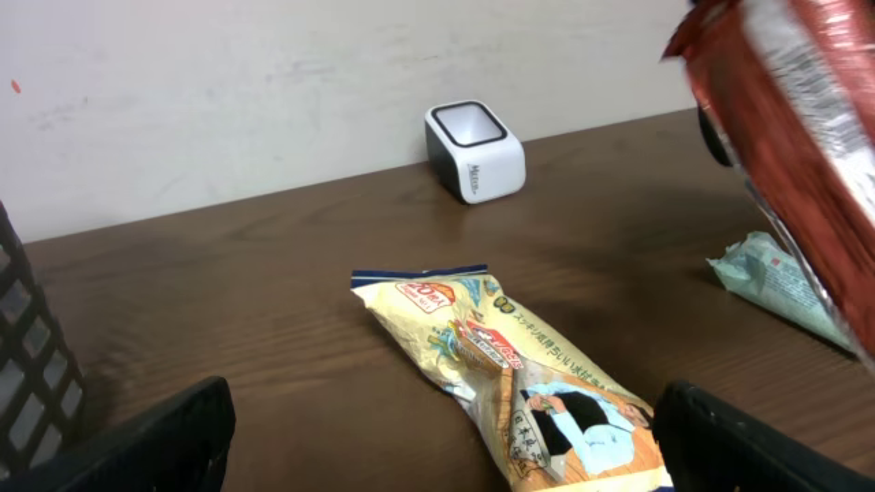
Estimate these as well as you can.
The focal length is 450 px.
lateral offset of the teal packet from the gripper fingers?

right: 24.4 centimetres

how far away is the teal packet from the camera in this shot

33.4 centimetres

